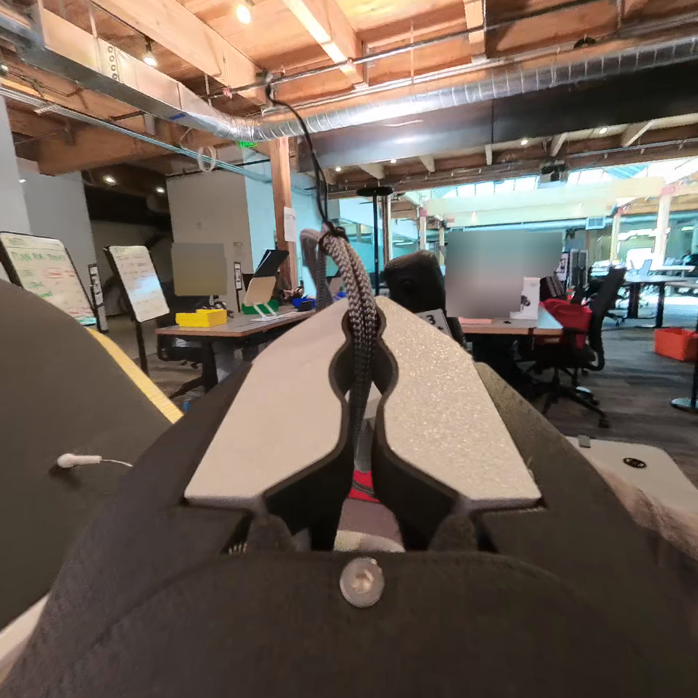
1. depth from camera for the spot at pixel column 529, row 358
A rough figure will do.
approx. 251 cm
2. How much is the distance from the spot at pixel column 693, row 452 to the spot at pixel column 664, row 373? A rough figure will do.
approx. 167 cm
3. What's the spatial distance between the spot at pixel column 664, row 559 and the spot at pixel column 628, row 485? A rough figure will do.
approx. 6 cm
